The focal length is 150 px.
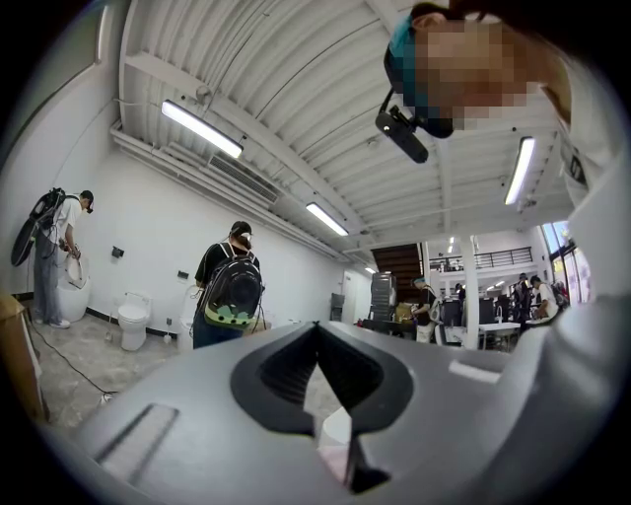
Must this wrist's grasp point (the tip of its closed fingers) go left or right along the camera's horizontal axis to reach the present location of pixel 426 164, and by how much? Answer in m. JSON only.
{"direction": "right", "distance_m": 1.400}

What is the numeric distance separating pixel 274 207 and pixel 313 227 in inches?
41.95

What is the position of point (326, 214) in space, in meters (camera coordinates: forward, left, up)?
(2.459, -0.126, 0.609)

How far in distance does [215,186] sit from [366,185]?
2.40 m

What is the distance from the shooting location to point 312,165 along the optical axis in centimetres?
193.5

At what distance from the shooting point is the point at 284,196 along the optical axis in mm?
2695

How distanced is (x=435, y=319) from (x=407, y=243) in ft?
6.77

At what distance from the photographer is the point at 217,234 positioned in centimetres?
234.6

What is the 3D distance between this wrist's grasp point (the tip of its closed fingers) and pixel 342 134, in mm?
1943

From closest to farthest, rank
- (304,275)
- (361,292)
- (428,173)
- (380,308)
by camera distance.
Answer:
(428,173), (380,308), (304,275), (361,292)

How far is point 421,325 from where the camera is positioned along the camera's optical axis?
1.71 metres

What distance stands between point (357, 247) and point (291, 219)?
1958mm

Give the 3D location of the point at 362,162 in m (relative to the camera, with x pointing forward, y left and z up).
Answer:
(1.770, -0.573, 1.180)

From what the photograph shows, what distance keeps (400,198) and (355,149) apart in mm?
1210

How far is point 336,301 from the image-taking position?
4.41 metres

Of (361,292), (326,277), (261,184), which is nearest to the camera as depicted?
(261,184)

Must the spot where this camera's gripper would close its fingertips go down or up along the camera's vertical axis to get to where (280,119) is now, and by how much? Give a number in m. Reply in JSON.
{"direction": "up", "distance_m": 1.536}

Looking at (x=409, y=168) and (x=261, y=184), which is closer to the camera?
(x=409, y=168)

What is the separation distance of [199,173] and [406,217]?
3476mm

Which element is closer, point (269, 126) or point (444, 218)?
point (269, 126)

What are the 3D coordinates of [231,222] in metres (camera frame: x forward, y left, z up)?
(2.556, 1.677, 0.535)

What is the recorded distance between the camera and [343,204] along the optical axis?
2.53m

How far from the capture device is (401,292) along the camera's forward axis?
12.856ft

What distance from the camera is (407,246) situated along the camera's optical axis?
12.270ft

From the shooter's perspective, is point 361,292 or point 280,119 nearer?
point 280,119

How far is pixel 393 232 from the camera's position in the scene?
3335 mm

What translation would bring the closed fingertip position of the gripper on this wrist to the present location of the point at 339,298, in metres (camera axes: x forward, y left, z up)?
(4.434, -0.634, -1.465)
